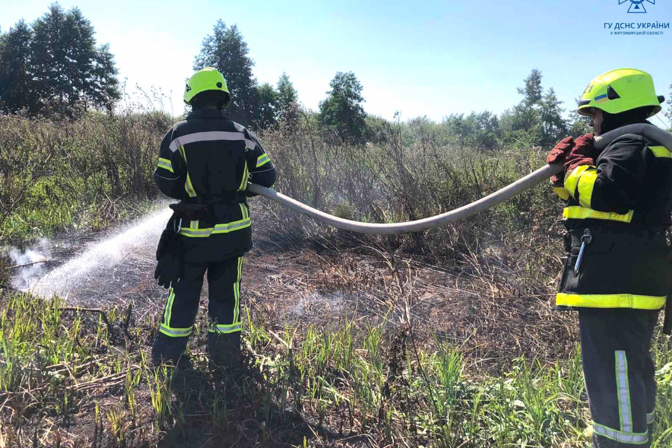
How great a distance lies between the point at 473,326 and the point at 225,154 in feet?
7.23

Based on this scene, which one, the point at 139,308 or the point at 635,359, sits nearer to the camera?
the point at 635,359

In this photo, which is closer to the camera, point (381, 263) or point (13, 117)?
point (381, 263)

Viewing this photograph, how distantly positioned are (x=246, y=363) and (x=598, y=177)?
215cm

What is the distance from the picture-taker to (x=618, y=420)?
5.59 feet

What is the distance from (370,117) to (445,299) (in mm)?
9546

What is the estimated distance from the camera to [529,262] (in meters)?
3.81

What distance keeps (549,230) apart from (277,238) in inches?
125

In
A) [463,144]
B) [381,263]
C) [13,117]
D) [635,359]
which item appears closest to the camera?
[635,359]

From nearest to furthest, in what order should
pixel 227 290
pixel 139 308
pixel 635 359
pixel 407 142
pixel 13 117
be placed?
pixel 635 359 < pixel 227 290 < pixel 139 308 < pixel 407 142 < pixel 13 117

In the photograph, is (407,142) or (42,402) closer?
(42,402)

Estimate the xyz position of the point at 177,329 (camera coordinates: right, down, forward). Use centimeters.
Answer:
(-103, 68, 270)

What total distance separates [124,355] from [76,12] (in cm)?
4670

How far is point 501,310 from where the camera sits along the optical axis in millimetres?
3289

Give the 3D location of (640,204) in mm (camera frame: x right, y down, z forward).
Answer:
(1240, -78, 1695)

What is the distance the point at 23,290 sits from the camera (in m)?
3.67

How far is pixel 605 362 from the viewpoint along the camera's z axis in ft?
5.72

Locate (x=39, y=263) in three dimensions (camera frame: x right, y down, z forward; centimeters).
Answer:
(-305, 41, 427)

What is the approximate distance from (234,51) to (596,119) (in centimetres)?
3761

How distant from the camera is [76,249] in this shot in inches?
188

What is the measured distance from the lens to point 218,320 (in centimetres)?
279

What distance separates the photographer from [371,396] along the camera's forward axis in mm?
2340

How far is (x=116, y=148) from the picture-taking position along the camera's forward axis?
6.86 meters
